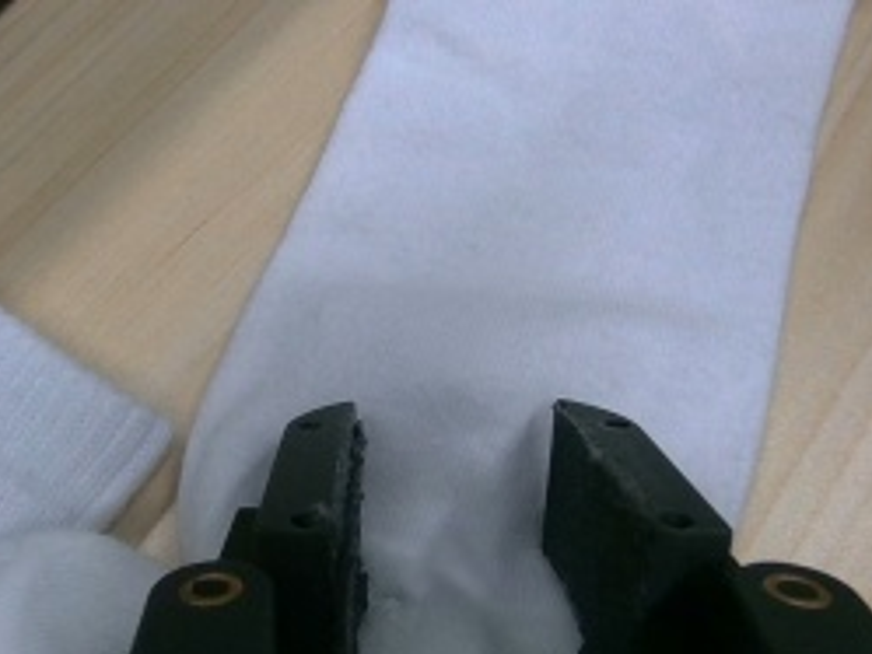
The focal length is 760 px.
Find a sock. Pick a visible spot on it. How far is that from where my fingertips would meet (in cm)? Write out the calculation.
Where the fingertips would meet: at (453, 470), depth ≈ 11.4 cm
Sock: at (576, 211), depth ≈ 12.0 cm
Ahead = object depth - fingertip depth = 12.0 - 11.4 = 0.6 cm
Right of the fingertips ≈ 2.0 cm
Down from the fingertips ≈ -4.1 cm
Straight-line distance = √(ahead² + right² + down²) = √(0.6² + 2.0² + (-4.1)²) = 4.6 cm
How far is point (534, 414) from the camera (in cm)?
10.2
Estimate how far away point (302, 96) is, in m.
0.14
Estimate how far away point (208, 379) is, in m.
0.12
